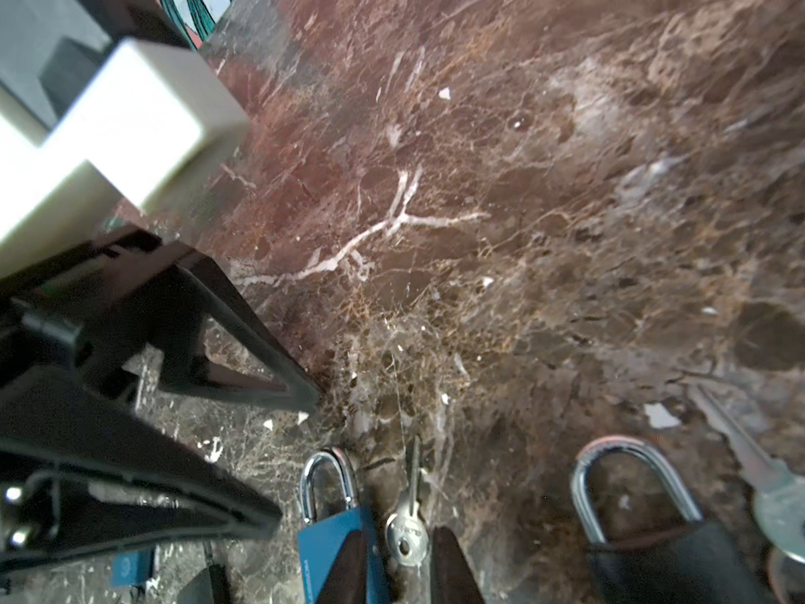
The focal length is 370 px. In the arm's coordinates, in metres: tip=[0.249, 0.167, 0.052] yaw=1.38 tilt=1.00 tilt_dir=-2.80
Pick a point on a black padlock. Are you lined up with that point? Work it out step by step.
Black padlock: pixel (683, 596)
Going straight down, the gripper lands at: (464, 529)
Offset right in the image ≈ 0.058 m
Offset up in the image ≈ -0.007 m
Image right, in the arm's axes = (cos(yaw), sin(yaw)) = (cos(1.38), sin(1.38)) = (0.190, 0.982)
Image up, in the arm's axes = (-sin(yaw), cos(yaw)) = (-0.982, 0.190)
Move = offset right × image right + offset up × image up = 0.058 × (0.190, 0.982) + (-0.007) × (-0.982, 0.190) = (0.018, 0.056) m
Target = tip + move = (0.249, 0.167) + (0.018, 0.056) = (0.267, 0.223) m
Distance to move = √(0.018² + 0.056²) = 0.059 m
Lined up (within 0.02 m)? 0.059 ≥ 0.02, so no
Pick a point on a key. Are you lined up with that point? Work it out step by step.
Key: pixel (796, 504)
Going straight down, the gripper lands at: (464, 529)
Offset right in the image ≈ 0.082 m
Offset up in the image ≈ 0.011 m
Image right, in the arm's axes = (cos(yaw), sin(yaw)) = (cos(1.38), sin(1.38)) = (0.190, 0.982)
Image up, in the arm's axes = (-sin(yaw), cos(yaw)) = (-0.982, 0.190)
Move = offset right × image right + offset up × image up = 0.082 × (0.190, 0.982) + 0.011 × (-0.982, 0.190) = (0.005, 0.083) m
Target = tip + move = (0.249, 0.167) + (0.005, 0.083) = (0.254, 0.250) m
Distance to move = √(0.005² + 0.083²) = 0.083 m
Lined up (within 0.02 m)? 0.083 ≥ 0.02, so no
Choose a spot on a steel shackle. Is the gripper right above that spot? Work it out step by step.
Steel shackle: pixel (618, 442)
Going straight down, the gripper lands at: (464, 529)
Offset right in the image ≈ 0.051 m
Offset up in the image ≈ 0.024 m
Image right, in the arm's axes = (cos(yaw), sin(yaw)) = (cos(1.38), sin(1.38)) = (0.190, 0.982)
Image up, in the arm's axes = (-sin(yaw), cos(yaw)) = (-0.982, 0.190)
Move = offset right × image right + offset up × image up = 0.051 × (0.190, 0.982) + 0.024 × (-0.982, 0.190) = (-0.014, 0.055) m
Target = tip + move = (0.249, 0.167) + (-0.014, 0.055) = (0.235, 0.222) m
Distance to move = √((-0.014)² + 0.055²) = 0.057 m
Lined up (within 0.02 m)? 0.057 ≥ 0.02, so no
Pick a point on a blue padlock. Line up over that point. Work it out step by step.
Blue padlock: pixel (320, 540)
Going straight down, the gripper lands at: (464, 529)
Offset right in the image ≈ -0.055 m
Offset up in the image ≈ -0.006 m
Image right, in the arm's axes = (cos(yaw), sin(yaw)) = (cos(1.38), sin(1.38)) = (0.190, 0.982)
Image up, in the arm's axes = (-sin(yaw), cos(yaw)) = (-0.982, 0.190)
Move = offset right × image right + offset up × image up = -0.055 × (0.190, 0.982) + (-0.006) × (-0.982, 0.190) = (-0.005, -0.055) m
Target = tip + move = (0.249, 0.167) + (-0.005, -0.055) = (0.244, 0.112) m
Distance to move = √((-0.005)² + (-0.055)²) = 0.055 m
Lined up to begin with (within 0.02 m)? 0.055 ≥ 0.02, so no
